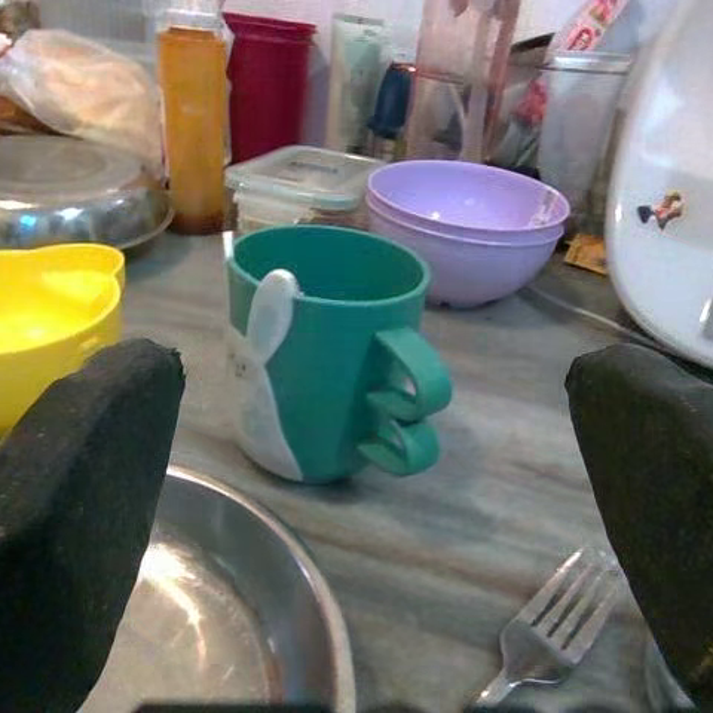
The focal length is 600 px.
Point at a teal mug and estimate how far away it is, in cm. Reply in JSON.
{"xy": [323, 349], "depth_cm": 21.0}
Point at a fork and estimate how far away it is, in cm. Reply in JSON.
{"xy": [551, 614], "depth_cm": 21.5}
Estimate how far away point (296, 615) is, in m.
0.184
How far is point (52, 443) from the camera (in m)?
0.063
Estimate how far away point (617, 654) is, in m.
0.204
